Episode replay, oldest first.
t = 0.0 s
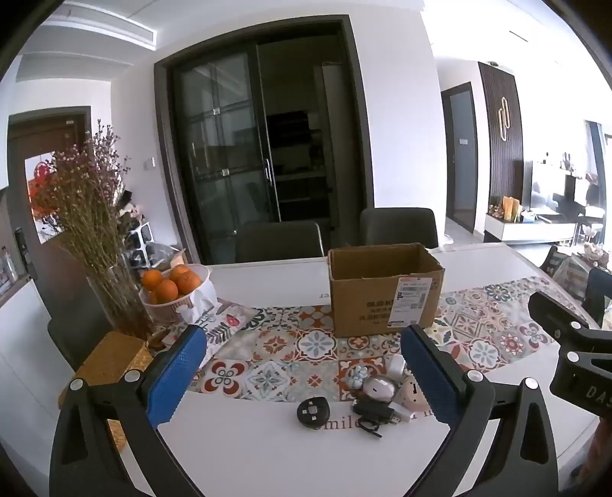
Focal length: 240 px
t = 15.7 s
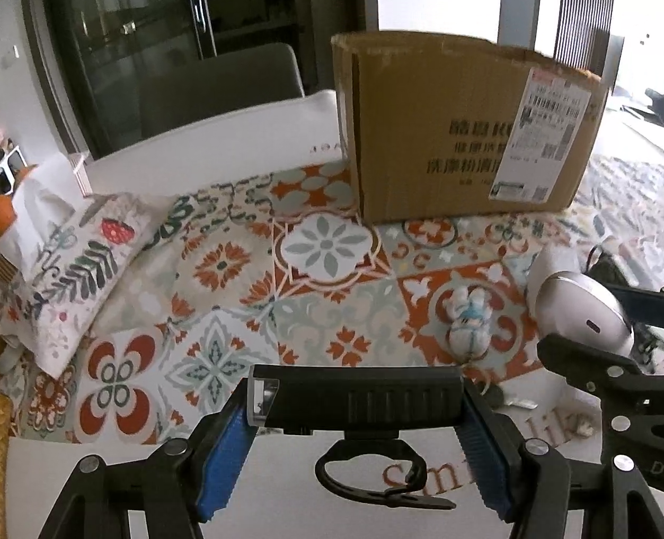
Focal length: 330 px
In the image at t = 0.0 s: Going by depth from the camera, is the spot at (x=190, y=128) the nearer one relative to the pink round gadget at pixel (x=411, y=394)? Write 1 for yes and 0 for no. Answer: 0
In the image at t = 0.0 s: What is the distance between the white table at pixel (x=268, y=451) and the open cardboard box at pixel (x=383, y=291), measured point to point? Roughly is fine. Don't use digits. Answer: Thirty-five centimetres.
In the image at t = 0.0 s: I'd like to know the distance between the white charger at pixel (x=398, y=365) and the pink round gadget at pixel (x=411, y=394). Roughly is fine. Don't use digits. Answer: Six centimetres.
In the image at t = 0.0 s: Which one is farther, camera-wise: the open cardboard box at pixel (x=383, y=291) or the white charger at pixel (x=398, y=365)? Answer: The open cardboard box.
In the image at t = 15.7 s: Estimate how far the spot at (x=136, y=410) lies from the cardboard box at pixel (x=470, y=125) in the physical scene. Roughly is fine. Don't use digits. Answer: Thirty-two centimetres.
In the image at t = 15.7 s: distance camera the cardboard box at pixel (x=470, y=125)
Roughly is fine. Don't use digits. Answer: Twenty-one centimetres.
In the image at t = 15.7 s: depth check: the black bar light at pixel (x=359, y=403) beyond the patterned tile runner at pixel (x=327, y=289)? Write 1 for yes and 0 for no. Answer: 0
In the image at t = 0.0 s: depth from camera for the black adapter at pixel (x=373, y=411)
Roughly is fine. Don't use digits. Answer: Thirty centimetres.
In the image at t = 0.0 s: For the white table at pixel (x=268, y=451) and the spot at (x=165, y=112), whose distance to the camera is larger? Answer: The spot at (x=165, y=112).
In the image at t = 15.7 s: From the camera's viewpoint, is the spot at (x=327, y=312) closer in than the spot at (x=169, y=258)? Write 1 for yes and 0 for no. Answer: 1
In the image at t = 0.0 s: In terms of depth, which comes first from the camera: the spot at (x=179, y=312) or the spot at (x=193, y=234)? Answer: The spot at (x=179, y=312).
